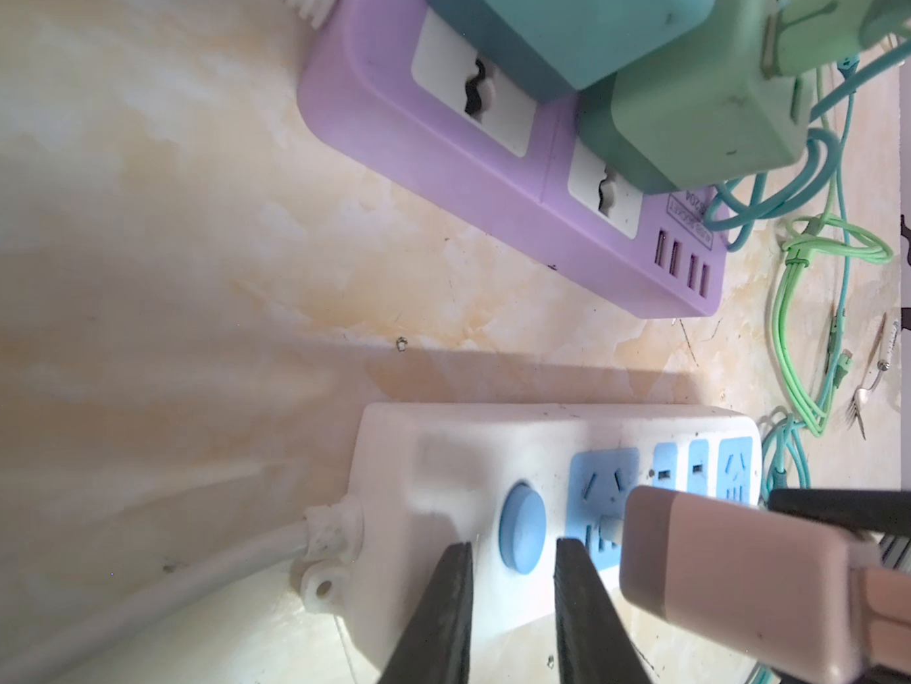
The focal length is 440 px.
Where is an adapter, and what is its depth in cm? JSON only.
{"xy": [562, 8], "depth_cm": 8.5}
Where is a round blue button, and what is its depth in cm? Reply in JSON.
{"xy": [522, 529], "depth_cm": 10.9}
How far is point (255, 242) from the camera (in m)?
0.101
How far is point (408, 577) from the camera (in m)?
0.093
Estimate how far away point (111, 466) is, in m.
0.085
